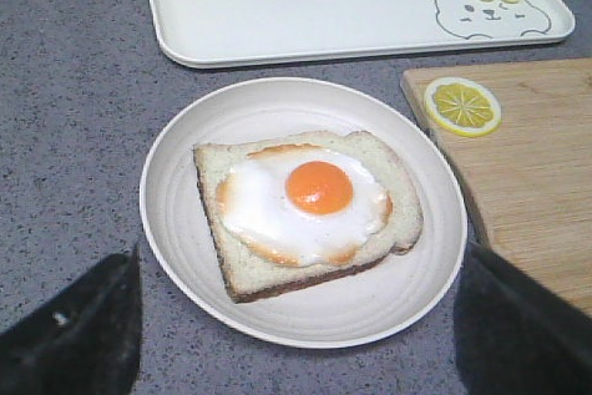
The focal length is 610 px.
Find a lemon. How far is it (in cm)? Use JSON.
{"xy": [463, 106], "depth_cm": 46.2}
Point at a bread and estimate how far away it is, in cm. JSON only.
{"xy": [252, 277], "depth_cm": 33.8}
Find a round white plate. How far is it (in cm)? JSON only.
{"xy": [363, 308], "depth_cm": 35.1}
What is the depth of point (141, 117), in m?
0.42
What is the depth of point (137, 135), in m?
0.41
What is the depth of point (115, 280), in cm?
9.4
